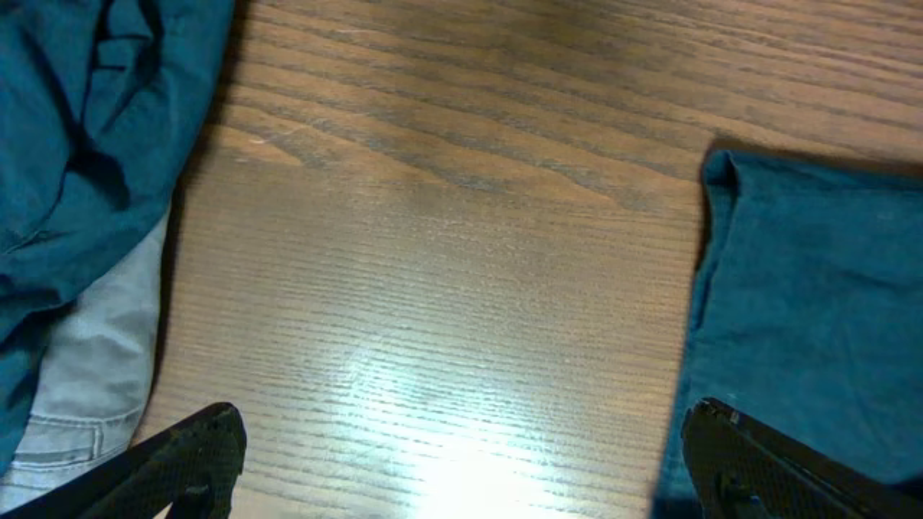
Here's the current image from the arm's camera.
Scanning this image left to right, as in English, would you reach the cloth at pixel column 97, row 362 before or after the centre?
before

Does moving the navy garment at pixel column 110, row 64 to the image centre require decreasing its x-coordinate?
no

